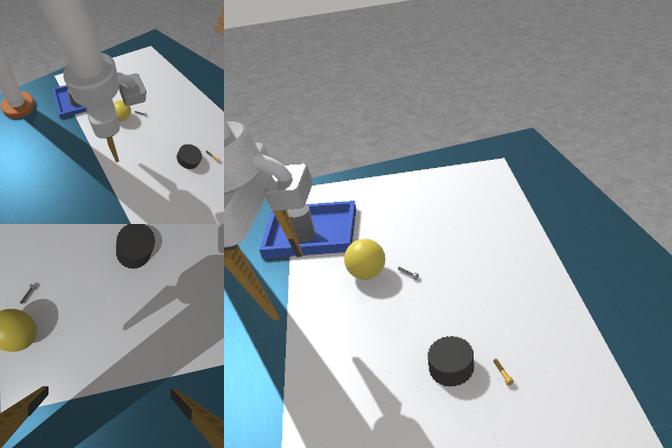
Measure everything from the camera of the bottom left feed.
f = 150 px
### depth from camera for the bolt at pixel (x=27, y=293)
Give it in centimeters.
The camera sees the bolt at pixel (x=27, y=293) at a depth of 22.5 cm.

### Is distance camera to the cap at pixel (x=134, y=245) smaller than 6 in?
No

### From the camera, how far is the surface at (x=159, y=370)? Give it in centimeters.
Seen from the camera, the surface at (x=159, y=370) lies at a depth of 22.0 cm.

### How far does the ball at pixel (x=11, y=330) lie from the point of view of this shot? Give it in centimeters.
Seen from the camera, the ball at pixel (x=11, y=330) lies at a depth of 17.3 cm.

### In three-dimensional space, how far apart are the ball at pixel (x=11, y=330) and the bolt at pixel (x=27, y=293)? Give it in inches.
A straight line from the ball at pixel (x=11, y=330) to the bolt at pixel (x=27, y=293) would be 3.1 in long.

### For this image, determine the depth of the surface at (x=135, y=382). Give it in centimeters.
In this image, the depth of the surface at (x=135, y=382) is roughly 21.9 cm.

